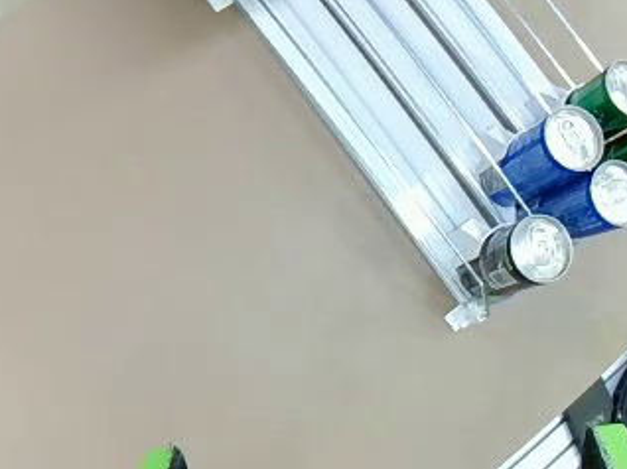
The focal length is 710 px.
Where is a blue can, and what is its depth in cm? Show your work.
Pixel: (606, 200)
Edges: (579, 180), (606, 229)
Size in pixels = √((606 - 579)² + (229 - 180)²) = 56 px
Physical size ≈ 4.2 cm
Depth = focal length · physical size / size in pixels = 710 · 4.2 / 56 = 53.2 cm
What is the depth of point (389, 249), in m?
0.624
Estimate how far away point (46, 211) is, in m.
0.571
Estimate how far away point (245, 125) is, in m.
0.614
